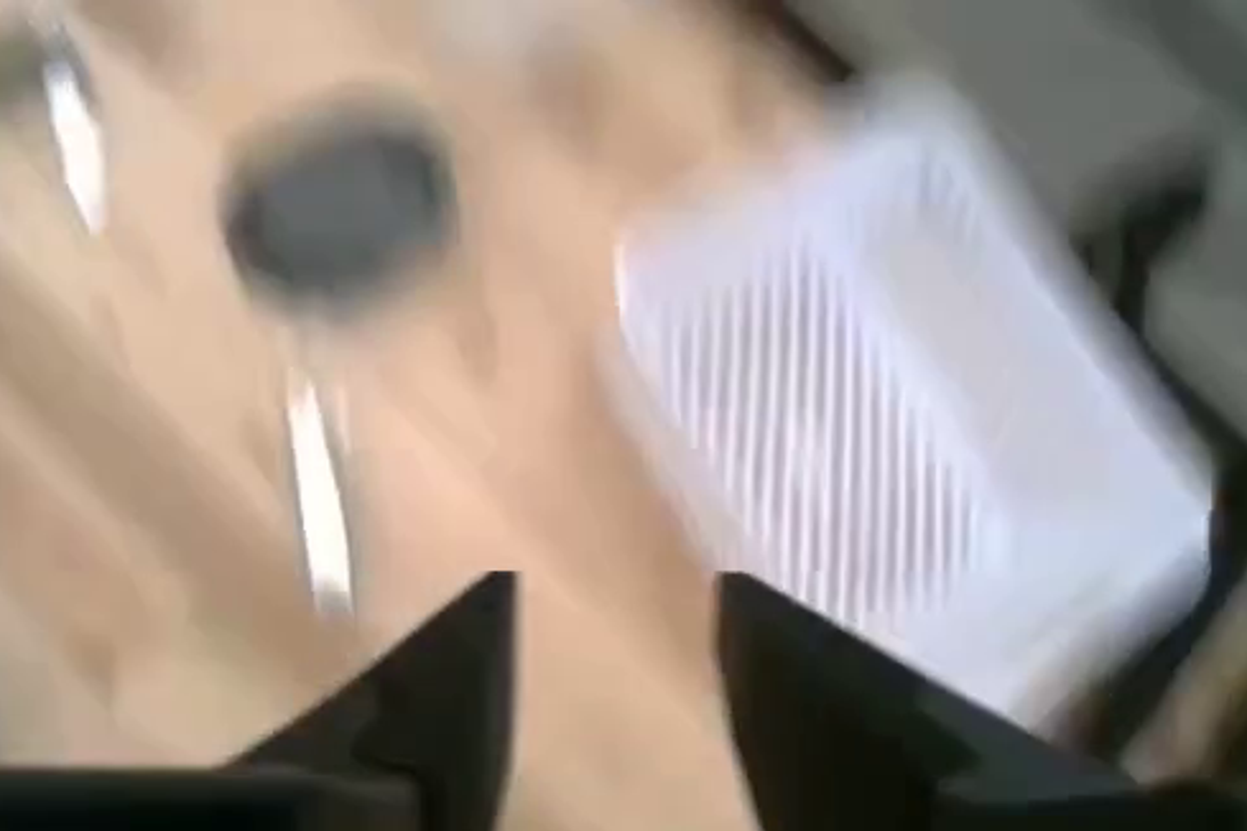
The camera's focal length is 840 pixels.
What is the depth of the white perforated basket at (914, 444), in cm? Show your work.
True size ≈ 24.6 cm
Edge pixels: (752, 181), (1067, 687)
Size in the image = √((1067 − 752)² + (687 − 181)²) = 596 px
Depth = focal length × true size ÷ size in the image = 840 × 24.6 ÷ 596 = 34.7 cm
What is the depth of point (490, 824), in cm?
8.8
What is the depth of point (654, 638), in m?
0.33
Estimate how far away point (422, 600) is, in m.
0.32
